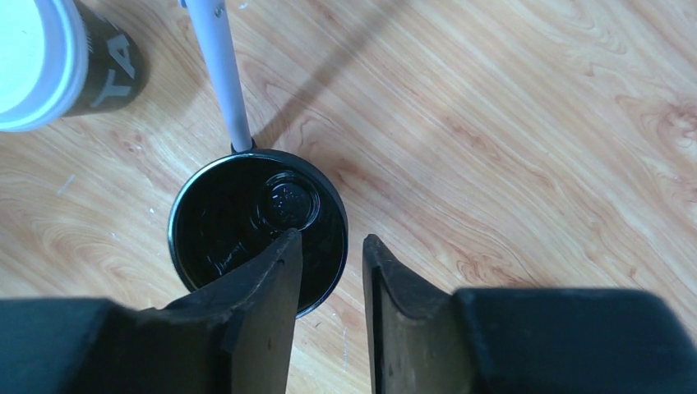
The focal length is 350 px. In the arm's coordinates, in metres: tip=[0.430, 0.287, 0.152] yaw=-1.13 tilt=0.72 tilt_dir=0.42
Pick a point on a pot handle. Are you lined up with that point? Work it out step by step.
Pot handle: at (222, 74)
Going straight down, the gripper lands at: (335, 191)
Gap right in the image ≈ -0.049 m
Gap up in the image ≈ 0.070 m
Image right, in the arm's axes = (cos(yaw), sin(yaw)) = (cos(-1.13), sin(-1.13)) = (0.427, -0.904)
Image up, in the arm's axes = (-sin(yaw), cos(yaw)) = (0.904, 0.427)
Move = gap right * image right + gap up * image up = -0.049 * (0.427, -0.904) + 0.070 * (0.904, 0.427) = (0.042, 0.074) m
Goal = tip + move = (0.430, 0.287) + (0.042, 0.074) = (0.472, 0.361) m
Distance to move = sqrt(0.042^2 + 0.074^2) = 0.085 m
Lined up (within 0.02 m)? 0.085 >= 0.02, so no
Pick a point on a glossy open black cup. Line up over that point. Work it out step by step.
Glossy open black cup: at (222, 230)
Going straight down, the gripper lands at: (335, 191)
Gap right in the image ≈ -0.067 m
Gap up in the image ≈ -0.013 m
Image right, in the arm's axes = (cos(yaw), sin(yaw)) = (cos(-1.13), sin(-1.13)) = (0.427, -0.904)
Image up, in the arm's axes = (-sin(yaw), cos(yaw)) = (0.904, 0.427)
Move = gap right * image right + gap up * image up = -0.067 * (0.427, -0.904) + (-0.013) * (0.904, 0.427) = (-0.040, 0.055) m
Goal = tip + move = (0.430, 0.287) + (-0.040, 0.055) = (0.390, 0.342) m
Distance to move = sqrt((-0.040)^2 + 0.055^2) = 0.068 m
Lined up already (within 0.02 m)? 0.068 >= 0.02, so no
